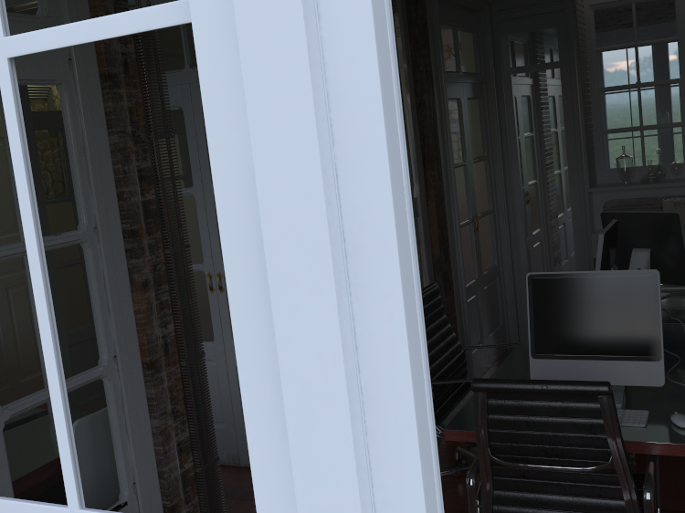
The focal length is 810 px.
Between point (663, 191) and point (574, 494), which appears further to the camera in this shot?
point (663, 191)

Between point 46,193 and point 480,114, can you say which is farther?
point 480,114

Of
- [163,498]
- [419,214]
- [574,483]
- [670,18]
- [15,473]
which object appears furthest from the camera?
[670,18]

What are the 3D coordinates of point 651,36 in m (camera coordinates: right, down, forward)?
(2.34, -1.66, 6.00)

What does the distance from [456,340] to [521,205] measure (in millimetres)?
2504

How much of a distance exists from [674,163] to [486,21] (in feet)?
5.83

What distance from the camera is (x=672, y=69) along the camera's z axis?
19.6ft

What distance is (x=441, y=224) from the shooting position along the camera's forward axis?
16.5 feet

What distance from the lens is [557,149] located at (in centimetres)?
842

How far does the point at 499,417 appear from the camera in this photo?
2535 millimetres

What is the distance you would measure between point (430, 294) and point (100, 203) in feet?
6.23

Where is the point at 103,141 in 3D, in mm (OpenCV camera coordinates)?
(-758, -365, 2581)

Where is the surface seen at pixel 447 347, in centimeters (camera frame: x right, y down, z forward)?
(52, 45, 400)

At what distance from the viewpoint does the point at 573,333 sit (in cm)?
300

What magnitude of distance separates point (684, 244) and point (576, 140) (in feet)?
6.37

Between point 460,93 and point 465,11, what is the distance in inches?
25.8

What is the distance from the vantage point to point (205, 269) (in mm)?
4545

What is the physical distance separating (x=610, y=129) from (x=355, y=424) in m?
6.00

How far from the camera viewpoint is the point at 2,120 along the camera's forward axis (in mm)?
2271

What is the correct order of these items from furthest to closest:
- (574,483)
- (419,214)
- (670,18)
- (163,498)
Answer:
(670,18)
(419,214)
(163,498)
(574,483)

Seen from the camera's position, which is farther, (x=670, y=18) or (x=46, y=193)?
(x=670, y=18)

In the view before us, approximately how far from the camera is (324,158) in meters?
0.70

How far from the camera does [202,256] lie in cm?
456
